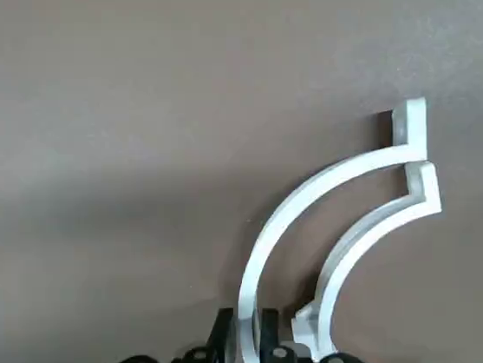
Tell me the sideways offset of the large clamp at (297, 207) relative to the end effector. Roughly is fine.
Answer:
0.02 m to the right, more or less.
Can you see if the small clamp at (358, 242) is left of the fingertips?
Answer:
no
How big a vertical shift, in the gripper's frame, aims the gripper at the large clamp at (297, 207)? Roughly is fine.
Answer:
0.05 m up relative to the gripper axis.
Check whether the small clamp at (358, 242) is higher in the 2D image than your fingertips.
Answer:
Yes.
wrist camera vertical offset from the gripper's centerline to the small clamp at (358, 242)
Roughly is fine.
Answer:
Jog 0.04 m up.
